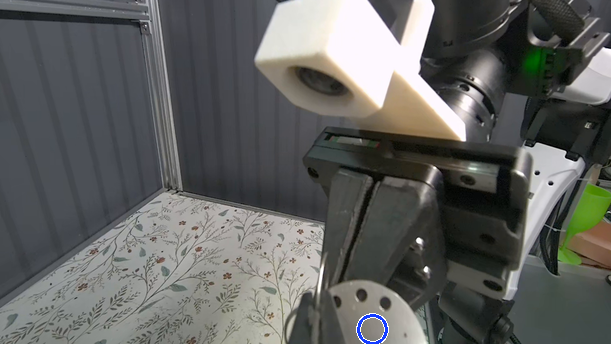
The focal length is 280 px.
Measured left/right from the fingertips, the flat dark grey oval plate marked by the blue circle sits 0.8 inches to the right.
